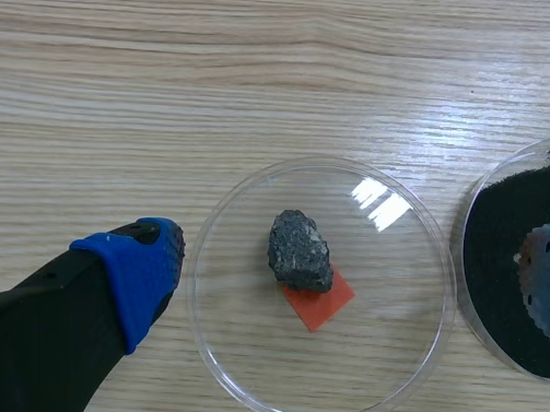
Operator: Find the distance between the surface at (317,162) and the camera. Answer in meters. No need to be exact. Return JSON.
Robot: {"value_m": 0.17}
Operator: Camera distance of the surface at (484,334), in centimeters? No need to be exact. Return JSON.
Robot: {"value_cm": 15}
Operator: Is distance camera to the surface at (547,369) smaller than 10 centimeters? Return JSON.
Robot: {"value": false}
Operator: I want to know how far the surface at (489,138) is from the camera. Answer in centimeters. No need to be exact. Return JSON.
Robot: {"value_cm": 17}
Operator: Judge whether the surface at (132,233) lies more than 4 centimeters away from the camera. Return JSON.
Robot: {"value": true}
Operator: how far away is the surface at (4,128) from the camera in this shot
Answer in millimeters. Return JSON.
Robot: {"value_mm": 171}
